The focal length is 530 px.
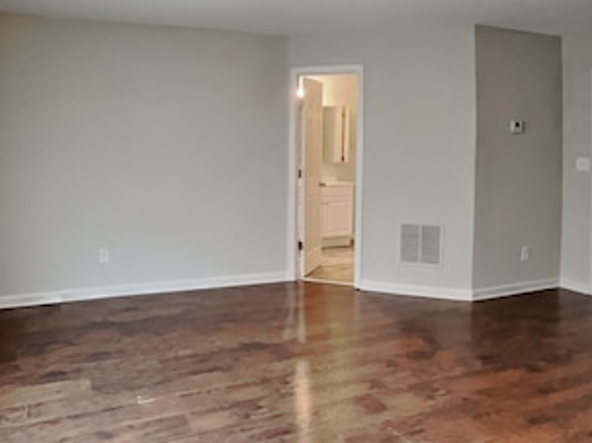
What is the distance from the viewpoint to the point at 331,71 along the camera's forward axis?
4812mm

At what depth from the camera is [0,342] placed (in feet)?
11.6

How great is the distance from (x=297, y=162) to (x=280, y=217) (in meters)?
0.54

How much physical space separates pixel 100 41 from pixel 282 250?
2.52 metres

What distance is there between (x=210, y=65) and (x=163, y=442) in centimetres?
317

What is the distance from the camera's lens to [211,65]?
463 cm

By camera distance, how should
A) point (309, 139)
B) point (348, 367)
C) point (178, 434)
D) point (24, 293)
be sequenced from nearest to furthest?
point (178, 434) → point (348, 367) → point (24, 293) → point (309, 139)

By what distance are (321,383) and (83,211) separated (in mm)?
2463

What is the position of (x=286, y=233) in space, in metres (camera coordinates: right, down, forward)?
(-0.12, 0.07, 5.18)

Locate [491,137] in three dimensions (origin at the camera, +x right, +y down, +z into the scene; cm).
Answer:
(162, -74, 462)

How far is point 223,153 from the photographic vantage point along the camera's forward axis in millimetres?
4810

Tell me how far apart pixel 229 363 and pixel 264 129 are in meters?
2.32

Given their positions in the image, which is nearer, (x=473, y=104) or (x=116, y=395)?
(x=116, y=395)

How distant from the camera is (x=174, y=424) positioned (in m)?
2.67

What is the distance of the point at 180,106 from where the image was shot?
457cm

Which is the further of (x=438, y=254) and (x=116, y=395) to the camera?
(x=438, y=254)

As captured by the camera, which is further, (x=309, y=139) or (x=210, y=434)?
(x=309, y=139)

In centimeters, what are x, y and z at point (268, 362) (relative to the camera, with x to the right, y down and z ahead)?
(-19, 82, 342)

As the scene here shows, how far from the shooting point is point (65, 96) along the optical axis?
13.6 ft

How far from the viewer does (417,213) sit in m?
4.79

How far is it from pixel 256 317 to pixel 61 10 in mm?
2792

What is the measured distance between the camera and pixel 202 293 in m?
4.74

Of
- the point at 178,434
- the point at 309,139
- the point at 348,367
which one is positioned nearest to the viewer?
the point at 178,434
